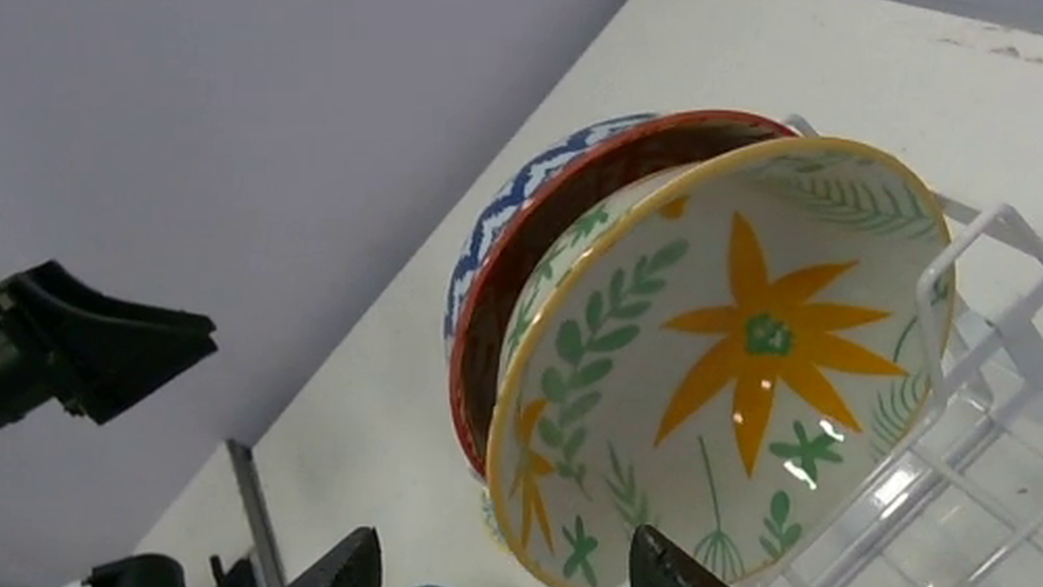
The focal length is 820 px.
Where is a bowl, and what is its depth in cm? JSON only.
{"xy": [719, 373], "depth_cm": 23.7}
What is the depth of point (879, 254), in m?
0.197
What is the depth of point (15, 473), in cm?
89.1
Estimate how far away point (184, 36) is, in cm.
73.6
